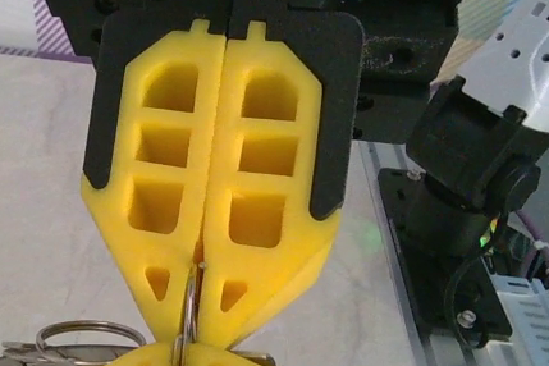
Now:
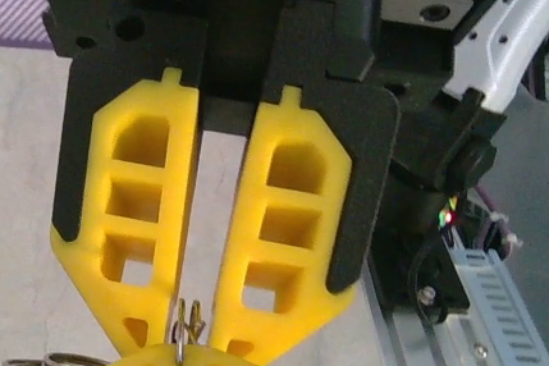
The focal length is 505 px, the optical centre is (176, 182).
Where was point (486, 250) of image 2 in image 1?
[530, 279]
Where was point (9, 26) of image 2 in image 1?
[55, 40]
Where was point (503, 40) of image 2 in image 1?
[547, 58]
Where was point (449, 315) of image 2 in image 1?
[490, 341]
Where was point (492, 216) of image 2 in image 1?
[536, 244]
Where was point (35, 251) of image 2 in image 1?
[70, 252]
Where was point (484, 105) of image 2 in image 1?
[526, 124]
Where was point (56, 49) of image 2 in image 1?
moved
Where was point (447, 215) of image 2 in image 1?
[488, 240]
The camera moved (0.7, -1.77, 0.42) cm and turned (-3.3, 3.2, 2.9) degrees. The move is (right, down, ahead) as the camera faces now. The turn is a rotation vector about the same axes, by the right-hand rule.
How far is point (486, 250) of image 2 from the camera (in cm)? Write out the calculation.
Match in image 1: (530, 279)
Lens distortion: small
Without the rotation = (530, 279) rotated by (3.3, -3.2, -2.9) degrees = (490, 230)
Disparity in y = 230 - 250 = -20 px
Pixels from centre = 230 - 182 = 48 px
Depth = (focal length * move down - pixels from centre * move ahead) / disparity = (505 * (-1.77) - 48 * 0.42) / (-20) = (-893.85 - 20.16) / (-20) = -914.01 / (-20) = 45.7 cm
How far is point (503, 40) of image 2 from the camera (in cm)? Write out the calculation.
Match in image 1: (547, 58)
Lens distortion: too large to triangulate
Estimated depth ~ 33.0 cm
